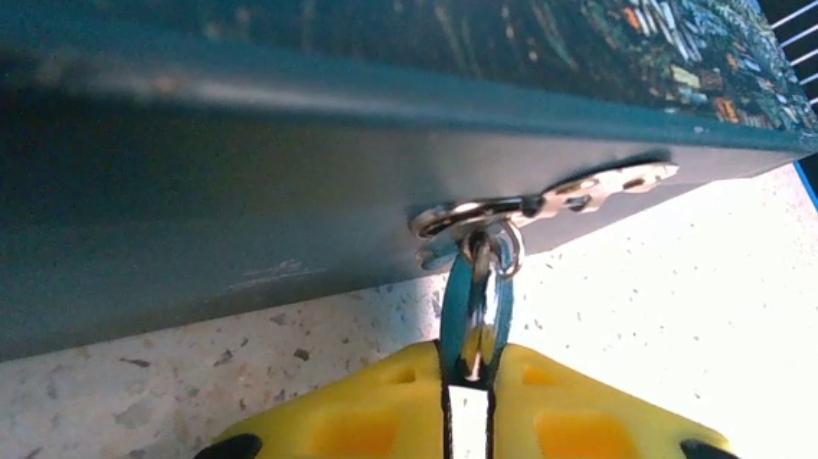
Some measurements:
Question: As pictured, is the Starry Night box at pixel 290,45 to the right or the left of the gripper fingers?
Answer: left

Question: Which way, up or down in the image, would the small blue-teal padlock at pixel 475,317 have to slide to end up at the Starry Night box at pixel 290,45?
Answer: up

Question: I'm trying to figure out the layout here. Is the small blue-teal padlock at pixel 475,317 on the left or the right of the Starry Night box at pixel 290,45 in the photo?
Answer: right

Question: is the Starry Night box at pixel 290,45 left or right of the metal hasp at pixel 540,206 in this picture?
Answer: left

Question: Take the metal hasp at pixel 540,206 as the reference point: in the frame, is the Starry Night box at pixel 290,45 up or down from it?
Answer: up

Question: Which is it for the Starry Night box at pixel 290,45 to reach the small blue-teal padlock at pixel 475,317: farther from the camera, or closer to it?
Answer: farther

